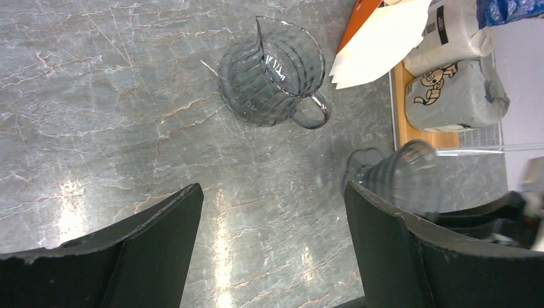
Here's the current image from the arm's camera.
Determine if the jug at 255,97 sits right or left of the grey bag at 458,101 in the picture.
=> left
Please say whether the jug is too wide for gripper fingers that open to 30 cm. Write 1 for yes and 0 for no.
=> 0
